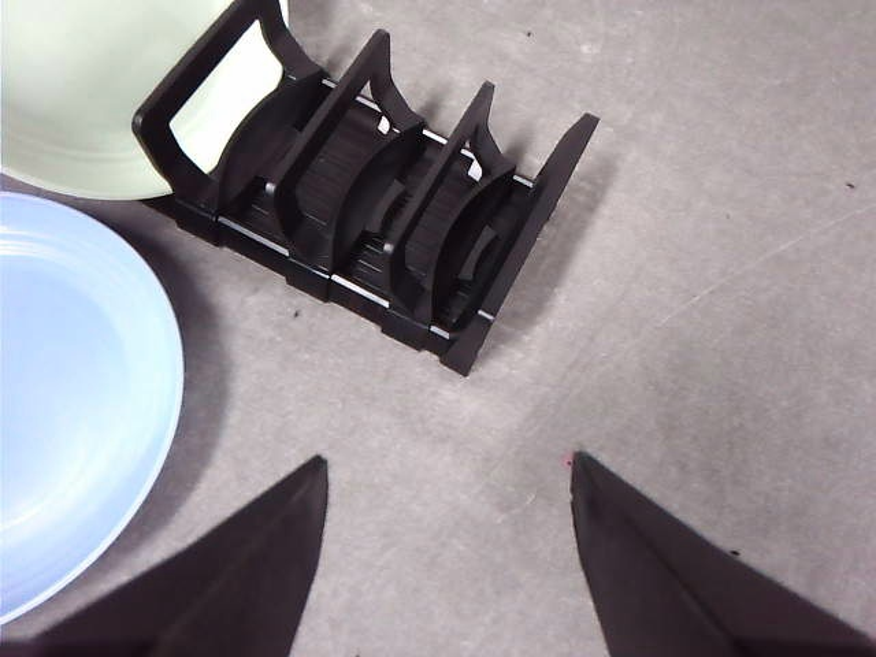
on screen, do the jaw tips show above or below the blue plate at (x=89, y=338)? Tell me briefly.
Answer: In the picture, the jaw tips are below the blue plate at (x=89, y=338).
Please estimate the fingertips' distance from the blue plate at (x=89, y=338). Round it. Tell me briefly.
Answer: The gap is 25 cm.
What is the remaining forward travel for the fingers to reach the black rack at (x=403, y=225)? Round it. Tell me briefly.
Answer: 15 cm ahead.
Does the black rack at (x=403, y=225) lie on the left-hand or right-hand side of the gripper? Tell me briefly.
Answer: My answer: left.
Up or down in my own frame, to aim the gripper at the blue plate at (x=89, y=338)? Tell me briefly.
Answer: The gripper should go down.
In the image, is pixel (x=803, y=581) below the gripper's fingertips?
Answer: Yes.
